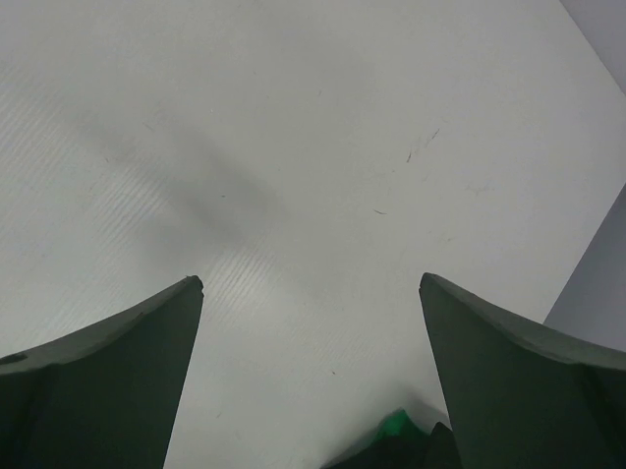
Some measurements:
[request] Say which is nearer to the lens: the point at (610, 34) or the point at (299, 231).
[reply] The nearer one is the point at (299, 231).
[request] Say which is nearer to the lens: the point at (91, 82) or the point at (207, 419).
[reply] The nearer one is the point at (91, 82).
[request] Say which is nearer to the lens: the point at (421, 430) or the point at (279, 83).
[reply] The nearer one is the point at (279, 83).
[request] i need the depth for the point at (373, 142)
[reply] Roughly 39.6 centimeters.
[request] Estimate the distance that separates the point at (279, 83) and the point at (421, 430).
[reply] Just about 40.6 centimeters.
